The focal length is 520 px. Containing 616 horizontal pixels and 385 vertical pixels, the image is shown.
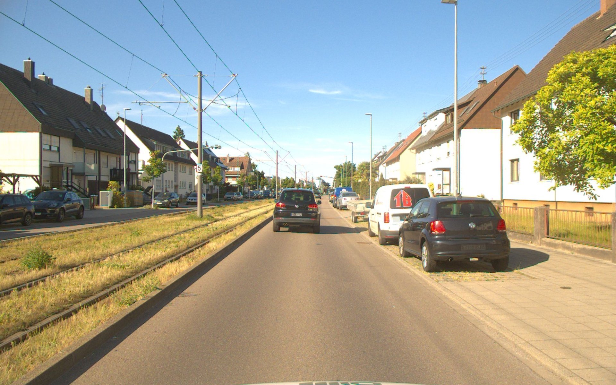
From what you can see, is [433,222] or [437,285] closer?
[437,285]

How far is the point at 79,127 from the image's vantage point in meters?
53.2

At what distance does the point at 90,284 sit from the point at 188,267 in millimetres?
2075

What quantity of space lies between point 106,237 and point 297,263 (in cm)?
866

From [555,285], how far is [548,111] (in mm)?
5538

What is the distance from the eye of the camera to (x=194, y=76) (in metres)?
26.3

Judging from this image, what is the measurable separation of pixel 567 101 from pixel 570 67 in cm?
83

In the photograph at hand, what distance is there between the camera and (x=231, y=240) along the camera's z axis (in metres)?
15.4

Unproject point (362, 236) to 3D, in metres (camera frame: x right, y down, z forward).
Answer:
(1.87, 1.68, 19.49)

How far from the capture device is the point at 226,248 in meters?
13.2

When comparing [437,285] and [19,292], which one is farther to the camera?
[437,285]

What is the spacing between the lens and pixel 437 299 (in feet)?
25.6

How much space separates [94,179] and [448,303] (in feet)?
175

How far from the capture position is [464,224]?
10.0 metres

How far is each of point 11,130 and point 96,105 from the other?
24838mm

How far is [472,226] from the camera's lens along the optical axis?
9915 millimetres

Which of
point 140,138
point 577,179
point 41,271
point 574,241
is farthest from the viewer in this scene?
point 140,138

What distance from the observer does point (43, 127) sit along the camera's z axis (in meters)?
44.2

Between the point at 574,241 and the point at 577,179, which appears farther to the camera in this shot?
the point at 577,179

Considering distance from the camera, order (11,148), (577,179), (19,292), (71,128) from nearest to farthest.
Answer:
(19,292) < (577,179) < (11,148) < (71,128)

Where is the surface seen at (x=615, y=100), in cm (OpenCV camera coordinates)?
(665, -186, 1138)

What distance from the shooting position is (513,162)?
3057 centimetres

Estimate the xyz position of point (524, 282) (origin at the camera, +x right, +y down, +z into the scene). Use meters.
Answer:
(3.60, 1.51, 8.84)
